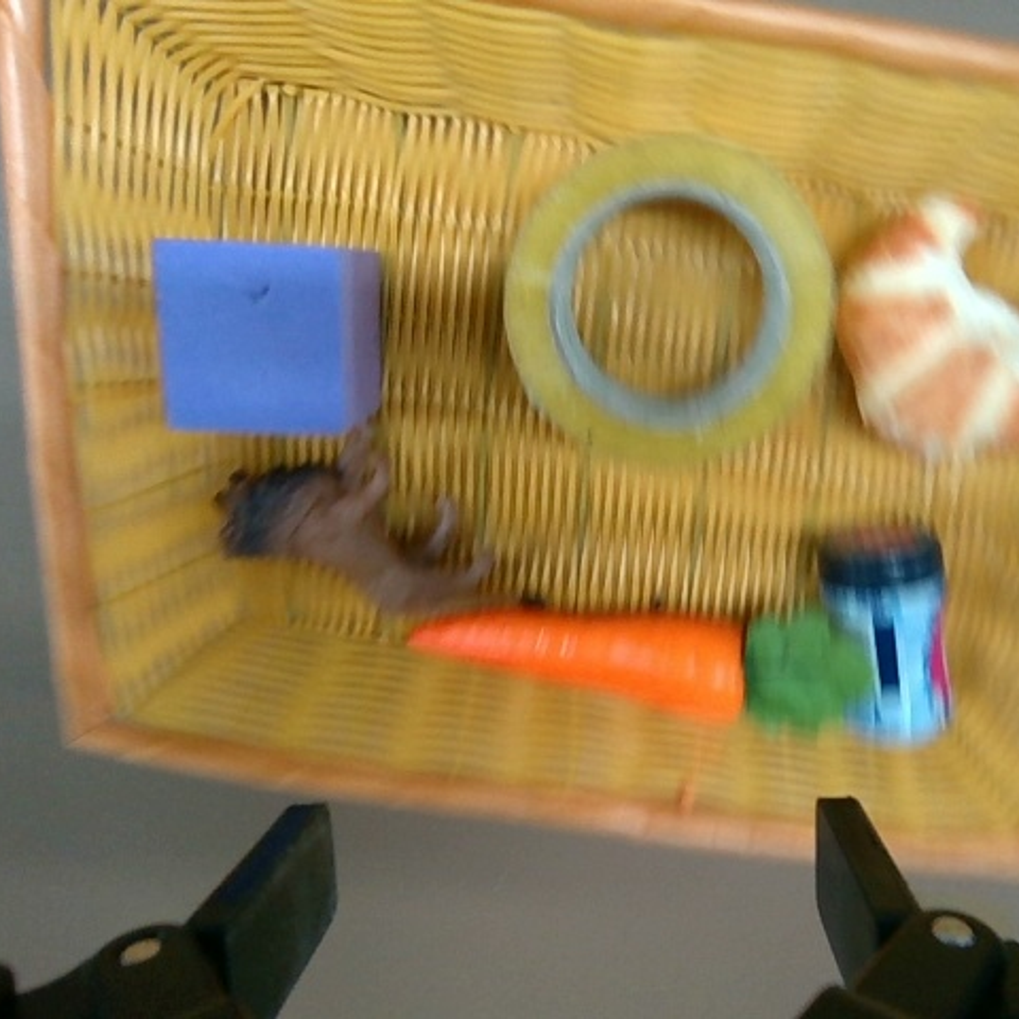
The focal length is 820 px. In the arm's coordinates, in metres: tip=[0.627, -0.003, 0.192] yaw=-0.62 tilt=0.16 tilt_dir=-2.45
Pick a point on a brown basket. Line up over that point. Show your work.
Brown basket: pixel (402, 128)
Where the gripper would land: (618, 532)
Gap right in the image: about -0.079 m
Gap up in the image: about 0.160 m
Image right, in the arm's axes = (cos(yaw), sin(yaw)) = (cos(-0.62), sin(-0.62)) = (0.814, -0.581)
Image up, in the arm's axes = (-sin(yaw), cos(yaw)) = (0.581, 0.814)
Move = gap right * image right + gap up * image up = -0.079 * (0.814, -0.581) + 0.160 * (0.581, 0.814) = (0.029, 0.176) m
Target = tip + move = (0.627, -0.003) + (0.029, 0.176) = (0.656, 0.173) m
Distance to move = sqrt(0.029^2 + 0.176^2) = 0.178 m
Already lined up (within 0.02 m)? 0.178 >= 0.02, so no
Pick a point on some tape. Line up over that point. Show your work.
Tape: pixel (629, 423)
Where the gripper would land: (618, 532)
Gap right in the image: about 0.007 m
Gap up in the image: about 0.054 m
Image right, in the arm's axes = (cos(yaw), sin(yaw)) = (cos(-0.62), sin(-0.62)) = (0.814, -0.581)
Image up, in the arm's axes = (-sin(yaw), cos(yaw)) = (0.581, 0.814)
Move = gap right * image right + gap up * image up = 0.007 * (0.814, -0.581) + 0.054 * (0.581, 0.814) = (0.037, 0.040) m
Target = tip + move = (0.627, -0.003) + (0.037, 0.040) = (0.664, 0.037) m
Distance to move = sqrt(0.037^2 + 0.040^2) = 0.054 m
Already lined up (within 0.02 m)? 0.054 >= 0.02, so no
